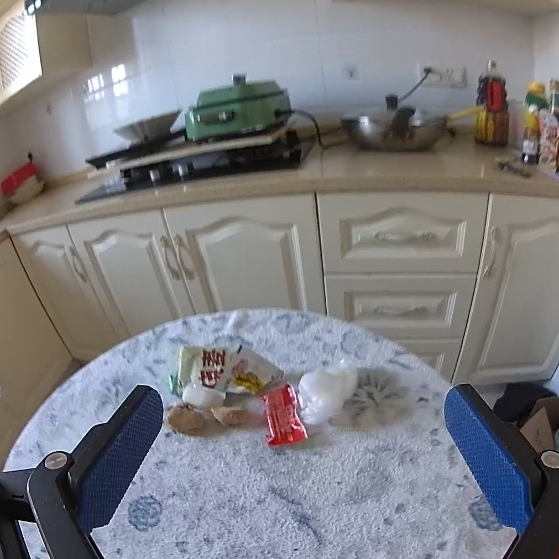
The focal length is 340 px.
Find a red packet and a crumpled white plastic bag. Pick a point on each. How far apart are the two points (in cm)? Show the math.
Red packet: pixel (284, 417), depth ≈ 31.8 cm
Crumpled white plastic bag: pixel (328, 391), depth ≈ 30.0 cm
Gap in the image plane ≈ 5.2 cm
Depth gap = 31.8 - 30.0 = 1.8 cm
Straight-line distance = √(gap in the image plane² + depth gap²) = √(5.2² + 1.8²) = 5.5 cm
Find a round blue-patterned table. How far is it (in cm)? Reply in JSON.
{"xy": [286, 522], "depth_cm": 23.3}
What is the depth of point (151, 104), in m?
1.146
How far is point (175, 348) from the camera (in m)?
0.429
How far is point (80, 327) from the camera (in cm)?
116.2
